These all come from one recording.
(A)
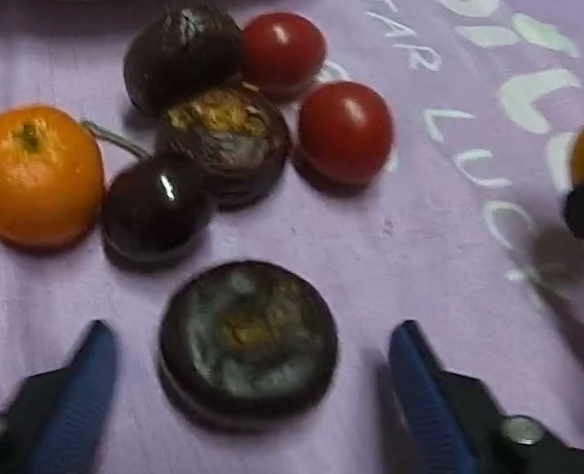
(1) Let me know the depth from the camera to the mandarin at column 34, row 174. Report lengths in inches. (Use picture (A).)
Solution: It's roughly 4.4 inches from the lens.
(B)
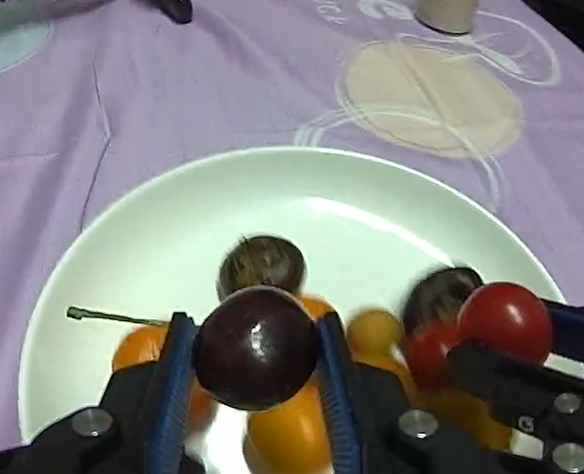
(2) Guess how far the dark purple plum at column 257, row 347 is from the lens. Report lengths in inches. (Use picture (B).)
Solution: It's roughly 4.3 inches from the lens.
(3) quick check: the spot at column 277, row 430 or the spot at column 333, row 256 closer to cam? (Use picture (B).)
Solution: The spot at column 277, row 430.
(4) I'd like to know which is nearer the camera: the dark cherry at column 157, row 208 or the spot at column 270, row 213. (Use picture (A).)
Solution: It's the dark cherry at column 157, row 208.
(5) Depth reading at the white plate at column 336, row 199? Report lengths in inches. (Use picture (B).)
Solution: The white plate at column 336, row 199 sits about 11.3 inches away.
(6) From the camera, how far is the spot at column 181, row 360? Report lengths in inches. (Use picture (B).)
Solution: It's roughly 4.0 inches from the lens.
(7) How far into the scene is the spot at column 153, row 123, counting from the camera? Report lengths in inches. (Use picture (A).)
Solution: 6.3 inches.
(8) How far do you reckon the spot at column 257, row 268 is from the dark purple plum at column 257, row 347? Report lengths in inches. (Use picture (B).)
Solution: Around 5.0 inches, point to point.
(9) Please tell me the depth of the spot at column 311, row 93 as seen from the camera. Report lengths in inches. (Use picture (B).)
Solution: 15.0 inches, roughly.
